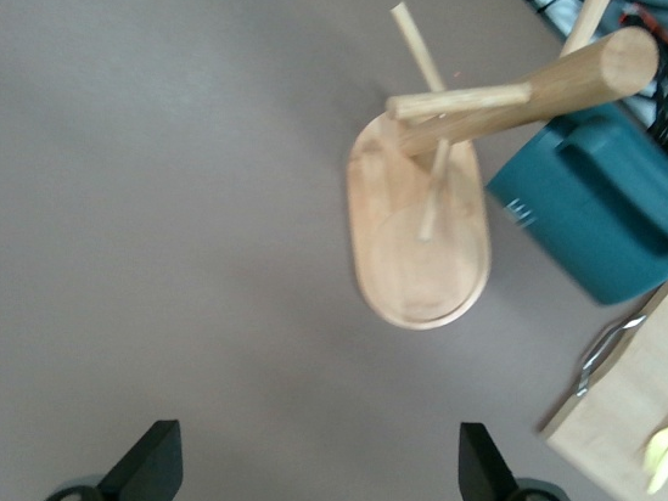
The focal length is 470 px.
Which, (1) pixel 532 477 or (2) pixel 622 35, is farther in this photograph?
(1) pixel 532 477

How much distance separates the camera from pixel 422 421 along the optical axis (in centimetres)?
49.6

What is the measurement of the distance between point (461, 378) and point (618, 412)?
193 millimetres

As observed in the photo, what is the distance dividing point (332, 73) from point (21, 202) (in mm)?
297

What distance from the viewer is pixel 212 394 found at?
1.502 feet

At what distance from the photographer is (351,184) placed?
44.9 cm

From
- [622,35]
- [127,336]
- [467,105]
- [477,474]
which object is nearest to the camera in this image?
[477,474]

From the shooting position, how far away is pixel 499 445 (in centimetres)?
51.4

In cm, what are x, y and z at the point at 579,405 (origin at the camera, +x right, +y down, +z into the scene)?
(27.4, 17.3, 50.6)

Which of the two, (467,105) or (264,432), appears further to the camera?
(264,432)

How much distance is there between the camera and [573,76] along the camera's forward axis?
0.630ft

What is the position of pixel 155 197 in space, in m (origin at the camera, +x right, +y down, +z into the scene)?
(-0.161, -0.047, 0.431)

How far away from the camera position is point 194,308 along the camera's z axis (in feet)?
1.47

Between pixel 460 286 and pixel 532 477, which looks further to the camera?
pixel 532 477

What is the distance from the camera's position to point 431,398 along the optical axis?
0.49m

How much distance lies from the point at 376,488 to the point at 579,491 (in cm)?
25.4

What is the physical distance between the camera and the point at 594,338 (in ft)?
1.70

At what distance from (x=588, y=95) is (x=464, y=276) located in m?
0.30

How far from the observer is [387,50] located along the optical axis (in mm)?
449

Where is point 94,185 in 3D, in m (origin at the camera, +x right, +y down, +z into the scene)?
(-0.210, -0.057, 0.422)

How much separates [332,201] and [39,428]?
34.6 cm

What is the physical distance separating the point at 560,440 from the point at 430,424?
5.97 inches

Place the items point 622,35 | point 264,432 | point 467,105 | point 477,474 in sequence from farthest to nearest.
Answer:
point 264,432, point 467,105, point 622,35, point 477,474
